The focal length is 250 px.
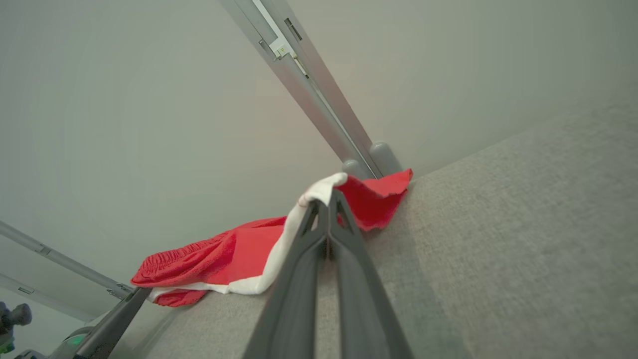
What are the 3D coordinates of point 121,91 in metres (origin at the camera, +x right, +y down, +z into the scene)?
(-0.367, -0.162, 0.447)

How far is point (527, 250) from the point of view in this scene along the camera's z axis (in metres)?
0.116

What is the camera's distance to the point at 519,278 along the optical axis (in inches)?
4.32

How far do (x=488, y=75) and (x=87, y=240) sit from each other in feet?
3.656

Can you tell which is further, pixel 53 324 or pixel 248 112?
pixel 53 324

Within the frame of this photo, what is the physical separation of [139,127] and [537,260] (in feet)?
2.024

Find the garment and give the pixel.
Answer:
[234, 257]

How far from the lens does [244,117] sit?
18.42 inches

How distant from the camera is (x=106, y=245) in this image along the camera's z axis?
74.9 cm

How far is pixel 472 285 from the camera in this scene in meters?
0.118

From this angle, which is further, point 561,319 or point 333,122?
point 333,122

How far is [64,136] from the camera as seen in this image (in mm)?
511

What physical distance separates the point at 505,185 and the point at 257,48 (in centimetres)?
38.9

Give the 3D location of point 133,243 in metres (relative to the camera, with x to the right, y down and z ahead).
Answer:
(-0.562, 0.196, 0.735)

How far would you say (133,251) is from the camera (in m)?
0.761

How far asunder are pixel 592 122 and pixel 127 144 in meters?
0.692

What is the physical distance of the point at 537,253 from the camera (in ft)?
0.370

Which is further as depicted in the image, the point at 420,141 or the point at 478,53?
the point at 420,141
